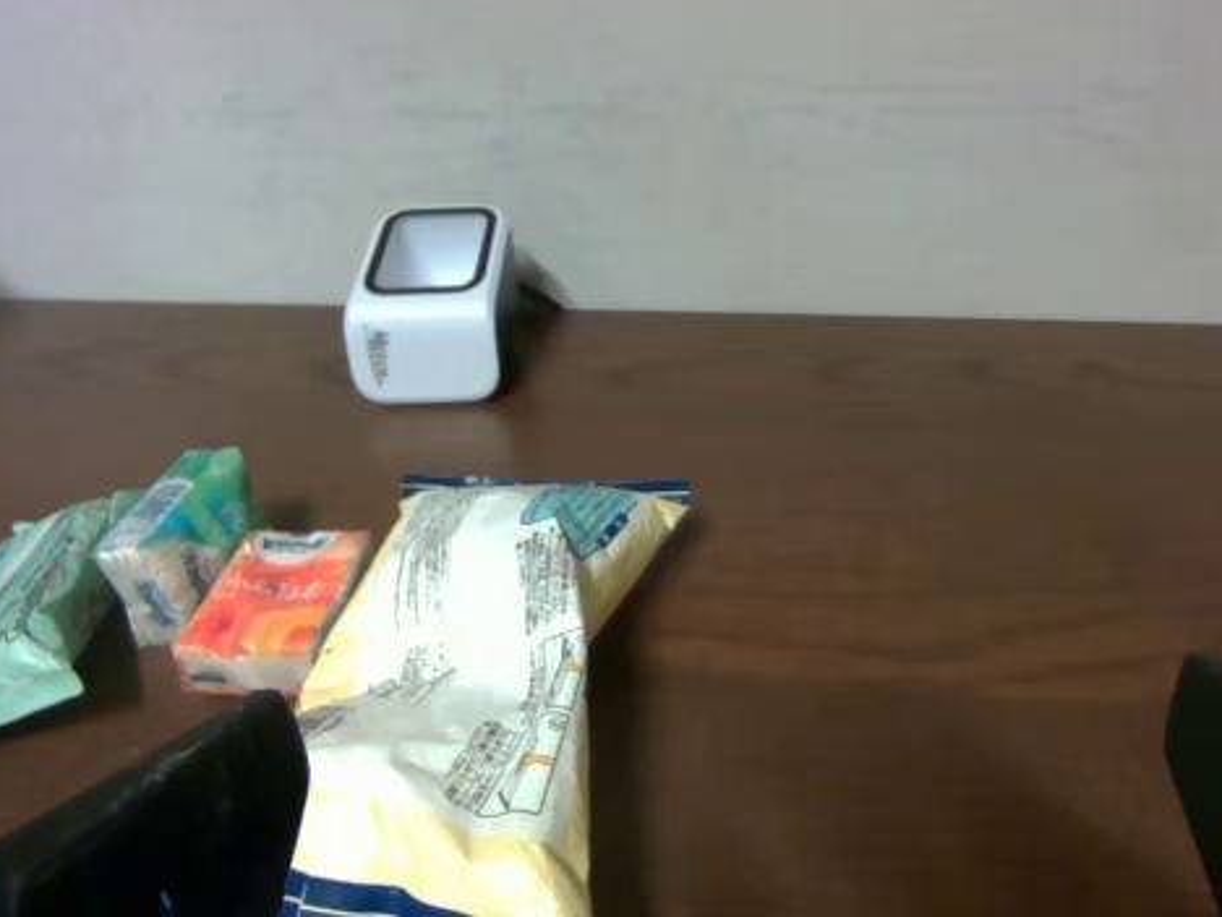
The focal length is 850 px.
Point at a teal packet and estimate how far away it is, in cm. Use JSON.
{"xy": [168, 547], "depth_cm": 32.3}
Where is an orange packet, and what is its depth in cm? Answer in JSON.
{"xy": [244, 643], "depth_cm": 30.3}
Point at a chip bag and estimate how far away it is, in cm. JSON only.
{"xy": [442, 698], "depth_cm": 26.2}
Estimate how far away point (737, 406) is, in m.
0.501
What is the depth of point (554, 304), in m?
0.631
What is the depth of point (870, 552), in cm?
38.2
